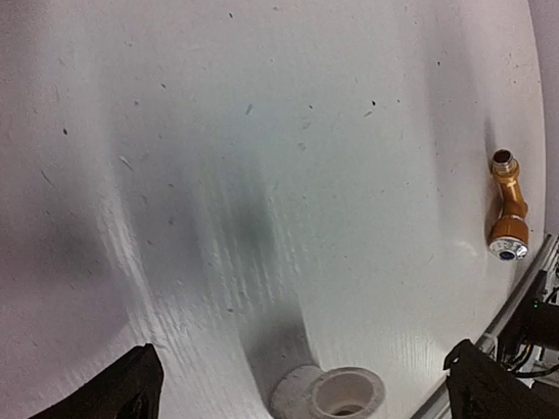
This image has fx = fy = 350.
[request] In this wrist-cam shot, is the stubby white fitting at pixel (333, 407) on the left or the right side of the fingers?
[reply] Right
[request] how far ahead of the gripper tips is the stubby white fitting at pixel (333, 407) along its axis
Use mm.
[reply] 15 mm
